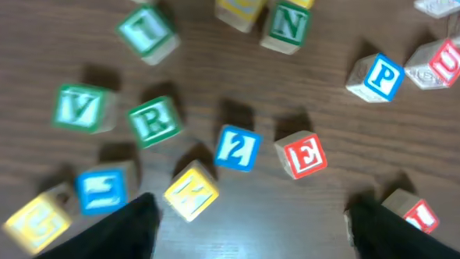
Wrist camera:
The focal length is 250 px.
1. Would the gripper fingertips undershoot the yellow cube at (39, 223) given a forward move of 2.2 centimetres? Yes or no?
Yes
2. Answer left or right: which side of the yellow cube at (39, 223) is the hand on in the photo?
right
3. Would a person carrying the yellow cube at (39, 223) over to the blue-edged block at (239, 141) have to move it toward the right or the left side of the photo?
right
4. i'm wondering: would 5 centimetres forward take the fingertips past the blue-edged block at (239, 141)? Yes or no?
No
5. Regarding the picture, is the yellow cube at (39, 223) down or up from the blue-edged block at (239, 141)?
down
